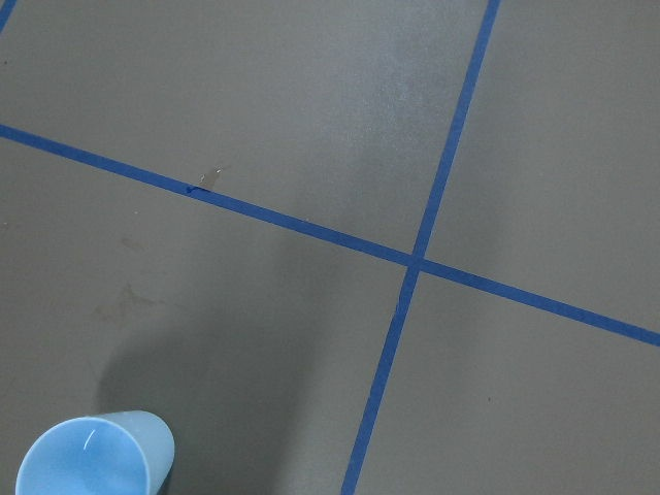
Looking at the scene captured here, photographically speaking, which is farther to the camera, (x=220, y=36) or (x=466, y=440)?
(x=220, y=36)

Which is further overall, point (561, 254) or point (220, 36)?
point (220, 36)

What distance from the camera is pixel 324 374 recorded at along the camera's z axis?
1.204 ft

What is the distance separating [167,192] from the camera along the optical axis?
1.274 ft

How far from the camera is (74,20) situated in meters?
0.412

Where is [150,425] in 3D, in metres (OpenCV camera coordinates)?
(-0.123, 0.122, 0.324)

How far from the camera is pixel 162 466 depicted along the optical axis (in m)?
0.313

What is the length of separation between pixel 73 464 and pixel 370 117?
343mm

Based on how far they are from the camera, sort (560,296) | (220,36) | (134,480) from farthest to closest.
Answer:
1. (220,36)
2. (560,296)
3. (134,480)

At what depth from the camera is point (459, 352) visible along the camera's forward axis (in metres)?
0.372

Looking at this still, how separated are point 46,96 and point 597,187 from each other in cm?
46.8

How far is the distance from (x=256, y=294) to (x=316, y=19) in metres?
0.245

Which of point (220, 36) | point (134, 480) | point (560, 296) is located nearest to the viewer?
point (134, 480)

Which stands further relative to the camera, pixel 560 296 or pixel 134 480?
pixel 560 296

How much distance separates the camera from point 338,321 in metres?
0.374

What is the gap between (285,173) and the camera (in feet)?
1.289

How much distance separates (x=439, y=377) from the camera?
36.9cm

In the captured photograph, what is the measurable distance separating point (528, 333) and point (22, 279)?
40.2 cm

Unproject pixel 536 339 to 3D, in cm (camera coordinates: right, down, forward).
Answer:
(16.3, 7.4, 37.5)

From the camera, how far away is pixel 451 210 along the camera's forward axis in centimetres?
39.1

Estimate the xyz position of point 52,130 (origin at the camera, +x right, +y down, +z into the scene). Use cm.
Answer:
(-23.1, -9.6, 39.5)

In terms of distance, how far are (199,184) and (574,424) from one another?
35.1 cm

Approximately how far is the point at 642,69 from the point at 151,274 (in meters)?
0.454
